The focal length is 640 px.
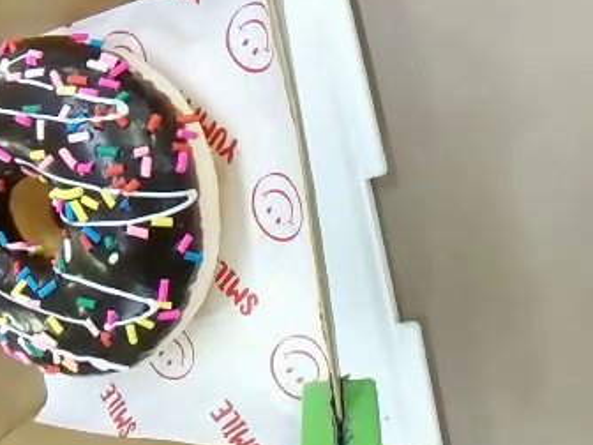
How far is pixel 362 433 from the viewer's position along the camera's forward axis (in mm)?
123

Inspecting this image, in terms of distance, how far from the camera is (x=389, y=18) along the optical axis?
16.42 inches

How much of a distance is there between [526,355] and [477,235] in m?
0.089

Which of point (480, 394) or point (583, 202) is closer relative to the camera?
point (583, 202)

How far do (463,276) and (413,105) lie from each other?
0.120m

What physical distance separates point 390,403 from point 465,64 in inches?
9.46

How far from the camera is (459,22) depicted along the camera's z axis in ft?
1.302

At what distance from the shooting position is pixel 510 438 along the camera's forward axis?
415 mm

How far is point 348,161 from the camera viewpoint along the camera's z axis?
43.2cm

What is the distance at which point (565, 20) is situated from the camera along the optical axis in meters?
0.369

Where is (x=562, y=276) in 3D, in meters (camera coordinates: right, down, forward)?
(0.172, 0.035, 0.390)

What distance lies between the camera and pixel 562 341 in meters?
0.394

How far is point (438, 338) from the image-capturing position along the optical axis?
16.90 inches

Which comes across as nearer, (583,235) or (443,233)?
(583,235)

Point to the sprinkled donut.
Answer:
(71, 207)

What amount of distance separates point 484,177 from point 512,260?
5.8 cm

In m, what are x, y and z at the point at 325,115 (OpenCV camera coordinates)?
(0.020, -0.074, 0.436)
